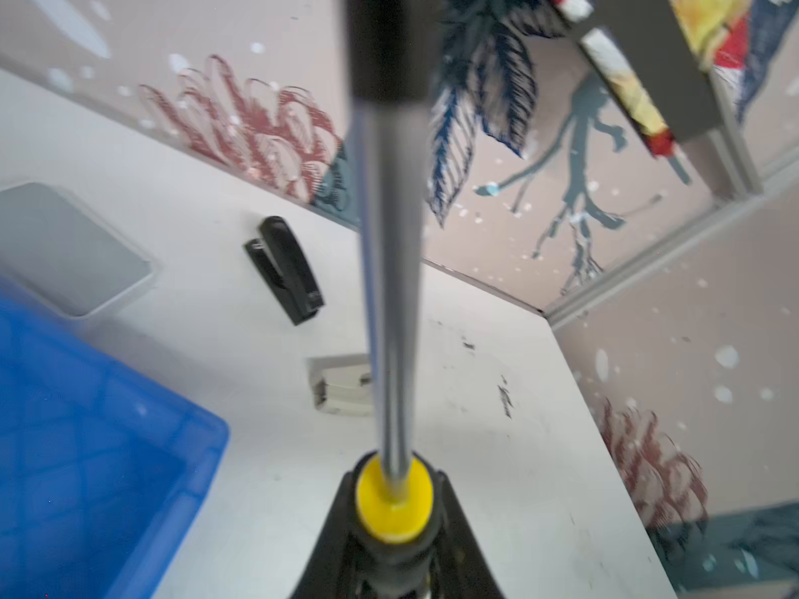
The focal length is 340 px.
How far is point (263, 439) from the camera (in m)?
0.271
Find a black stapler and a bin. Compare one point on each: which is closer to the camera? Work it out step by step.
Black stapler: pixel (288, 270), depth ~ 33.5 cm
Bin: pixel (43, 417), depth ~ 19.7 cm
Compare the depths: 19.7 < 33.5
Closer to the camera: bin
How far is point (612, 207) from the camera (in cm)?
63.2
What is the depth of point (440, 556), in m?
0.072
